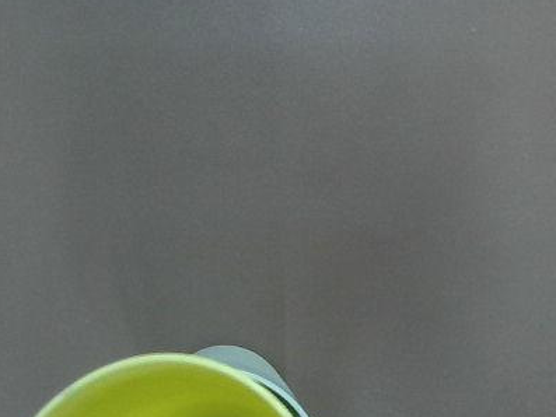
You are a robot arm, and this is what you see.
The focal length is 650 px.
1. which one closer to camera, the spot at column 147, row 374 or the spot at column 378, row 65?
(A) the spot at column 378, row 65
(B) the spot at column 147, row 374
(B)
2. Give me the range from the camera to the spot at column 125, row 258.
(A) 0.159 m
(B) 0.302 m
(B)
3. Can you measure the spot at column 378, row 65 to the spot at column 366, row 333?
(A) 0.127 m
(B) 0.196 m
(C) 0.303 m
(A)
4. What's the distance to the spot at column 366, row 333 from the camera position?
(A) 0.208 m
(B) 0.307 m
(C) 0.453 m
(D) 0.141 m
(B)
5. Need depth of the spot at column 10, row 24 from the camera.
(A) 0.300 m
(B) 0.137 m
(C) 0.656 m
(A)
